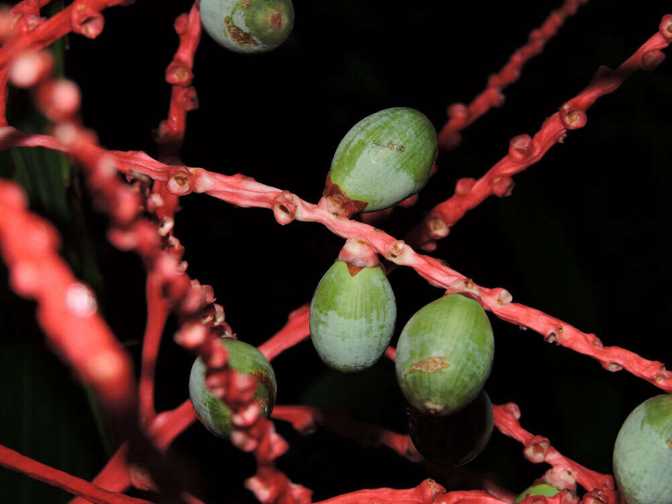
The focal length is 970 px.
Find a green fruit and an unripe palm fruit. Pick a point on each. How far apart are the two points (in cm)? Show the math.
Green fruit: pixel (444, 355), depth ≈ 11.1 cm
Unripe palm fruit: pixel (353, 316), depth ≈ 11.8 cm
Offset in the image plane ≈ 1.1 cm
Depth offset = 11.8 - 11.1 = 0.7 cm
Distance = √(offset in the image plane² + depth offset²) = √(1.1² + 0.7²) = 1.3 cm
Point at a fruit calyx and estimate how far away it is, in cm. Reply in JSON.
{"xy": [339, 201], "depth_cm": 12.1}
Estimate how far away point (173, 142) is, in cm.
14.3
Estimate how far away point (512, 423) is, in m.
0.14
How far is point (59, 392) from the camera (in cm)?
17.0
